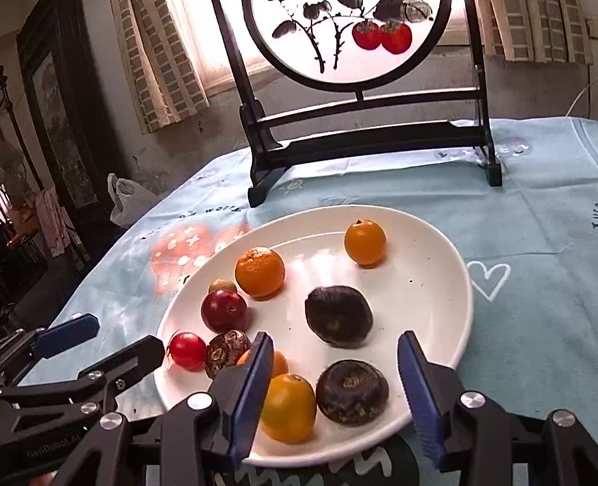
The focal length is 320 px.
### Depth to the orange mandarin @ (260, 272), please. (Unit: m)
0.276 metres

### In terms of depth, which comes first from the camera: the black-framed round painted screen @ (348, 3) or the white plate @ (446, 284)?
The white plate

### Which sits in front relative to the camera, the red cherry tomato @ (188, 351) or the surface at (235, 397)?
The surface at (235, 397)

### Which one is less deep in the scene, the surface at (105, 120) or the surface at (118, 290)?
The surface at (118, 290)

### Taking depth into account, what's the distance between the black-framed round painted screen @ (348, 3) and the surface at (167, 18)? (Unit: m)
0.938 metres

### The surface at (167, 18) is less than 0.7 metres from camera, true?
No

